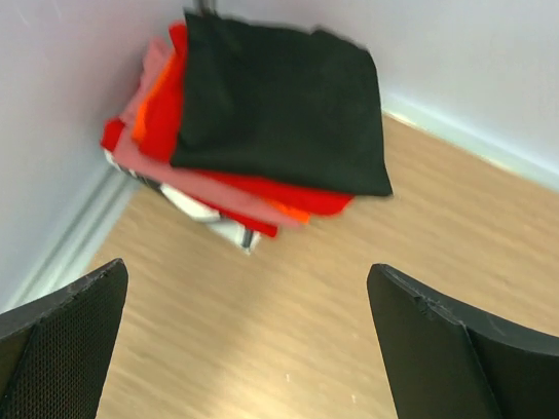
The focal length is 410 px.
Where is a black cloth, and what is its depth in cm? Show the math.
Pixel: (283, 100)
Edges: (185, 91), (381, 117)
Span in pixels = √((381 - 185)² + (117 - 91)²) = 198 px
True span ≈ 22.3 cm
Depth = focal length × true span / span in pixels = 410 × 22.3 / 198 = 46.2 cm
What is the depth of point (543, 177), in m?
0.588
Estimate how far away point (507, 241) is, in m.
0.549
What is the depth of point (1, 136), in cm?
38.5
